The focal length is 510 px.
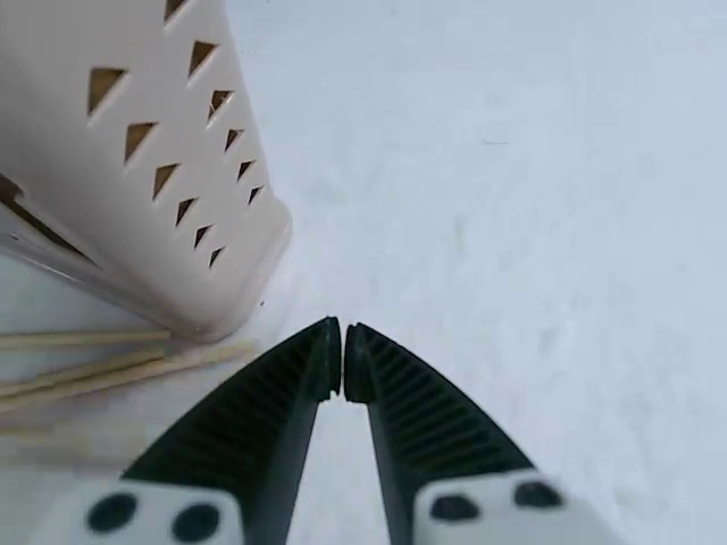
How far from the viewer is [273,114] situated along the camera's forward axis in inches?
10.33

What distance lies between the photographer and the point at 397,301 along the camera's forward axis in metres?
0.220

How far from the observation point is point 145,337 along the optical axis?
212 mm

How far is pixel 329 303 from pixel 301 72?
0.439ft

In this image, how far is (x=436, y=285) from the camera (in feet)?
0.731

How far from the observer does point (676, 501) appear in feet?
0.615

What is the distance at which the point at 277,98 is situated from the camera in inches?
10.51

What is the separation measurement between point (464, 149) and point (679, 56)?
13.7 cm

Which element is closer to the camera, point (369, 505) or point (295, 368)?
point (295, 368)

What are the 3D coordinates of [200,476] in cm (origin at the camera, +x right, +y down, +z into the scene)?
(-2.8, 3.3, 8.3)

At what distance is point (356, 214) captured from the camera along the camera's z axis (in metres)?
0.238

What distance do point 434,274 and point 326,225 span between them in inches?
2.14

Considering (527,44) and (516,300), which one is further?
(527,44)

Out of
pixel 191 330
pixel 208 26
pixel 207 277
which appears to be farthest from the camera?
pixel 191 330

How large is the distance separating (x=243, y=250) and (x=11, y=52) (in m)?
0.114

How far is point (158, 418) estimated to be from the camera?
0.199 metres

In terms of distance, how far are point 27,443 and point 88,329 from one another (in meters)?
0.047

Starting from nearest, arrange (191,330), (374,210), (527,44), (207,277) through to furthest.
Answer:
(207,277) → (191,330) → (374,210) → (527,44)

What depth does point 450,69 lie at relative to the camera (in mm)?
275

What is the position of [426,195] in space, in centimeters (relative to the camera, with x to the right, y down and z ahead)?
(2.5, -3.6, 24.2)

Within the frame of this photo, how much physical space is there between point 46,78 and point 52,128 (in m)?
0.010

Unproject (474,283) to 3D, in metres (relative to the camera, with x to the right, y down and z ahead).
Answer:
(0.044, 0.004, 0.223)

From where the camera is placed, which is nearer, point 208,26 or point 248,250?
point 208,26
